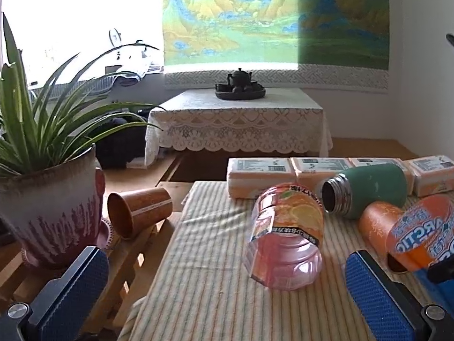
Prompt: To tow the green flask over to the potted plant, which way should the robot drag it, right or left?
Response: left

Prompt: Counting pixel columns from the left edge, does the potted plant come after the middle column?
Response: no

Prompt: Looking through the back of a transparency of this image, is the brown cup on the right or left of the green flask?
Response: right

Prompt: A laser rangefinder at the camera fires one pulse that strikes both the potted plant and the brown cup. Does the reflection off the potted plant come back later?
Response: no

